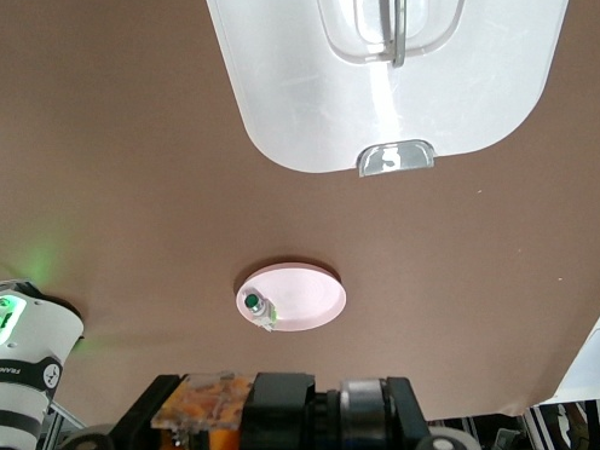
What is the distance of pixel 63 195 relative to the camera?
0.623 meters

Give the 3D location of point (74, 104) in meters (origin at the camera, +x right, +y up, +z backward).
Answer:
(-0.250, 0.133, -0.526)

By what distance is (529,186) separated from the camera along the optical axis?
637 mm

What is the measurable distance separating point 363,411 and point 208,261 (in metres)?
0.627

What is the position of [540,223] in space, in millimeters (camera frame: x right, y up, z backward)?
(360, 3, -691)

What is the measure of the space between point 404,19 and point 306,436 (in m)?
0.276

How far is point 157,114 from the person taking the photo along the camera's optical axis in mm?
537

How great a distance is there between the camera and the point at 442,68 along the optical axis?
1.115 ft

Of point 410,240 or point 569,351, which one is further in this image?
point 569,351

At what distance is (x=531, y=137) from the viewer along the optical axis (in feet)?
1.887

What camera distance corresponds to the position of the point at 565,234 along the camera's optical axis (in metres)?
0.711

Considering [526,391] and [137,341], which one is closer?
[137,341]

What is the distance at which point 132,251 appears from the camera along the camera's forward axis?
709 mm

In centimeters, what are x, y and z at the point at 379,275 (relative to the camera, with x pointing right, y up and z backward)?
(13.1, -8.3, -77.1)

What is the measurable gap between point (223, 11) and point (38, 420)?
66.6cm

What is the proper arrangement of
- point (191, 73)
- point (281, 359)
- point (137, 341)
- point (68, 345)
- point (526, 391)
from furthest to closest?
point (526, 391), point (281, 359), point (137, 341), point (68, 345), point (191, 73)

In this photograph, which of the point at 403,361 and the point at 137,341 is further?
the point at 403,361

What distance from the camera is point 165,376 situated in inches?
6.02

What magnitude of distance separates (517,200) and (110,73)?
0.544m

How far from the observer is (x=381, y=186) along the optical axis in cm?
62.9

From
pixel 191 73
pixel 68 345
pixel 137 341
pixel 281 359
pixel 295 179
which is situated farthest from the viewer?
pixel 281 359

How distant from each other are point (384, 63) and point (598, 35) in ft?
0.995

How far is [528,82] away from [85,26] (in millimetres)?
407
